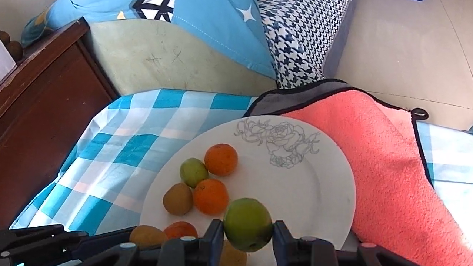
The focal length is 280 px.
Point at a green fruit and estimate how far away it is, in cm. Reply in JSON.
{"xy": [248, 225], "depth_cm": 13.7}
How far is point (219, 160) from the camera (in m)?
0.261
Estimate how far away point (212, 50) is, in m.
0.337
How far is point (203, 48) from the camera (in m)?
0.339
